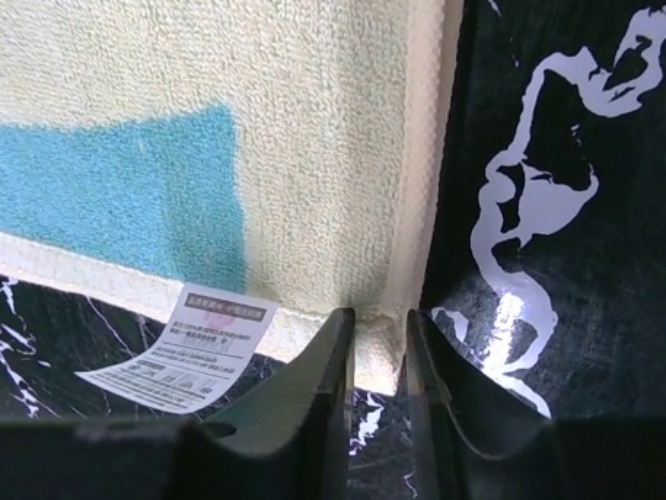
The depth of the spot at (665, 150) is 10 centimetres.
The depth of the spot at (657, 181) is 11 centimetres.
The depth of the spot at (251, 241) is 15 centimetres.
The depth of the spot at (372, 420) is 19 centimetres.
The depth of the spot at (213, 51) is 13 centimetres.
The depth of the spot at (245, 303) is 17 centimetres.
